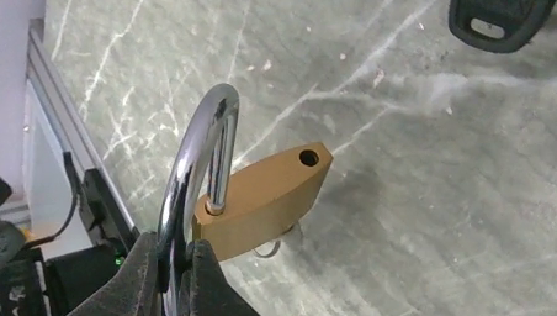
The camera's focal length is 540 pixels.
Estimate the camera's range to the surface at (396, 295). Approximately 0.226 metres.
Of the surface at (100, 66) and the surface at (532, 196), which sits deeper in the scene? The surface at (100, 66) is the more distant one.
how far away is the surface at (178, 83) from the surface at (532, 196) I'd say 0.220 metres.
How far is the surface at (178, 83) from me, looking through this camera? About 0.334 metres.
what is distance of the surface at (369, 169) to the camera Roughly 0.225 metres.
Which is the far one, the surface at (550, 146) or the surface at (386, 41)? Looks like the surface at (386, 41).
